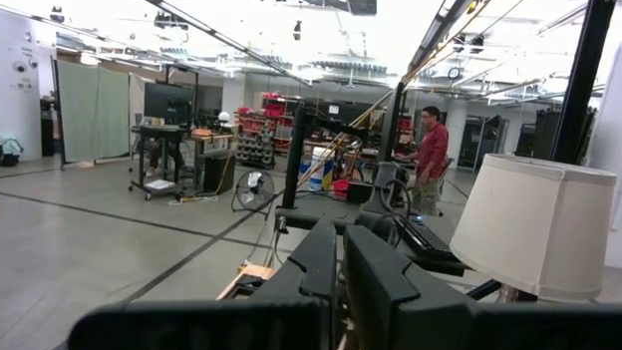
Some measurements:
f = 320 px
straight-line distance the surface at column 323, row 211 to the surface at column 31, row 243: 2.46 m
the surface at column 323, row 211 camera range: 1.23 m
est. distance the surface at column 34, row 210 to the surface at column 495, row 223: 3.71 m
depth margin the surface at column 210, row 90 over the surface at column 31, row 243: 2.78 m
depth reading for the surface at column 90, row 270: 2.14 m
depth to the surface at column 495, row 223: 0.55 m
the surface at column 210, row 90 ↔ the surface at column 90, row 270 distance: 3.63 m
